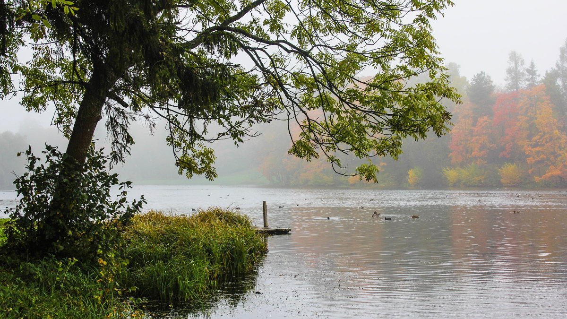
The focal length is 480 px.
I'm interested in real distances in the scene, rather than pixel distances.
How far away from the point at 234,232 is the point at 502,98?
65.4m

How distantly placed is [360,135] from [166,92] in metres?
4.09

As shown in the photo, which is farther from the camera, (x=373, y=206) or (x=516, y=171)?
(x=516, y=171)

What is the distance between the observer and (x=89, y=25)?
750 centimetres

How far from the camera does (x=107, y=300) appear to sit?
305 inches

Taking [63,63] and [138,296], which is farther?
[63,63]

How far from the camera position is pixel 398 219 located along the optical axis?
28.2 m

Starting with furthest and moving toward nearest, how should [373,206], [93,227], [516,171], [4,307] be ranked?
1. [516,171]
2. [373,206]
3. [93,227]
4. [4,307]

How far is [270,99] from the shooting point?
11.3 m

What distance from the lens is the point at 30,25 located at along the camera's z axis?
31.1ft

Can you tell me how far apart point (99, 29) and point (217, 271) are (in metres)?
6.47

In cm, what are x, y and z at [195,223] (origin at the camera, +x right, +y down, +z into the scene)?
(-252, 182, 1384)

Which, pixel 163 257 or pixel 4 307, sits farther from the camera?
pixel 163 257

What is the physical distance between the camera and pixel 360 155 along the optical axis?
10.2 metres

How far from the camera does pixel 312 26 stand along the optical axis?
11859 mm

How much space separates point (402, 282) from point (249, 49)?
6585mm

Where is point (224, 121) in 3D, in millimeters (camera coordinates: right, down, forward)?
(-1300, -836, 10695)

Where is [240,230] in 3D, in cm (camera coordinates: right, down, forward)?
(-127, 213, 1442)

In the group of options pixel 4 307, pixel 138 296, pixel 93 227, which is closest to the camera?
pixel 4 307

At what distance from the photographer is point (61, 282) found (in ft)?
25.1

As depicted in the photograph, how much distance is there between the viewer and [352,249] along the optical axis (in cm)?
1719

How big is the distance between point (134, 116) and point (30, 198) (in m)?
5.29

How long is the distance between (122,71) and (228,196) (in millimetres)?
52709
